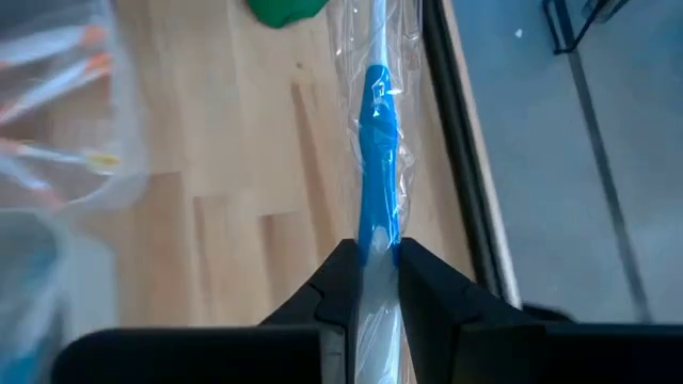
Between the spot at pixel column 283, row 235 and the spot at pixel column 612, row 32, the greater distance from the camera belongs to the spot at pixel column 612, row 32.
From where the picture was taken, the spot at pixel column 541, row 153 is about 4.9 ft away.
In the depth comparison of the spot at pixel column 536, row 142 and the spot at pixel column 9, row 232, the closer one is the spot at pixel column 9, row 232.
